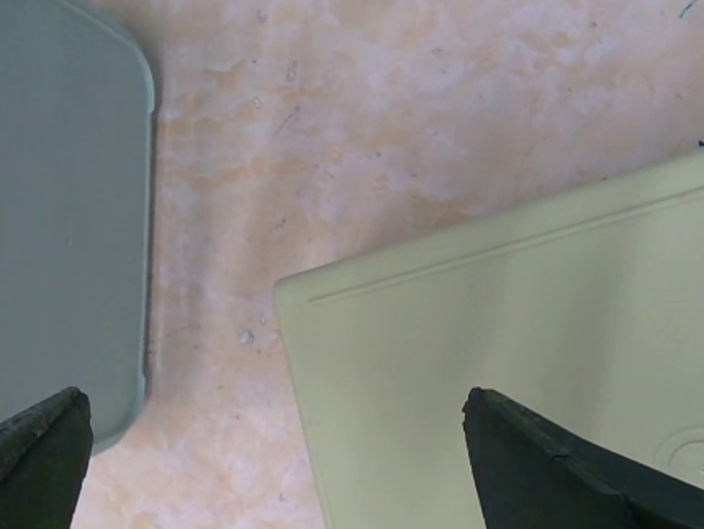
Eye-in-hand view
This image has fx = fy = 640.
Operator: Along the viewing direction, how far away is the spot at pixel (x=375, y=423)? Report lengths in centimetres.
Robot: 23.9
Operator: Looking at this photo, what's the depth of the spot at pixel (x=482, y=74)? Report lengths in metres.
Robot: 0.313
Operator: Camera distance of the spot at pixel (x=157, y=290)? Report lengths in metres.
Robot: 0.378
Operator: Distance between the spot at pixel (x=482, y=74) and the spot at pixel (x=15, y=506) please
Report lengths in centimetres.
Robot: 27.5
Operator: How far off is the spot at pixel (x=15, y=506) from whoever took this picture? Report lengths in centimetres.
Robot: 9.9
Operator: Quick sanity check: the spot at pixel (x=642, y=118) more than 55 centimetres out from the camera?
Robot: no
